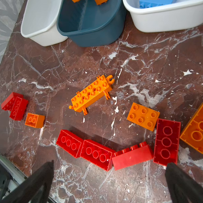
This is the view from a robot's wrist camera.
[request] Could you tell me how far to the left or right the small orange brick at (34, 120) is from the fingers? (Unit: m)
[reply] left by 0.195
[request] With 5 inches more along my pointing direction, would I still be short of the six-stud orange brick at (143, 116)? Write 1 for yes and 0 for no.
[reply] 0
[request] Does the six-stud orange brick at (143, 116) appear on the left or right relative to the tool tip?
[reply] right
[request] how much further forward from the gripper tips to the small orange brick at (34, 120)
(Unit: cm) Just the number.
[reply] 19.9
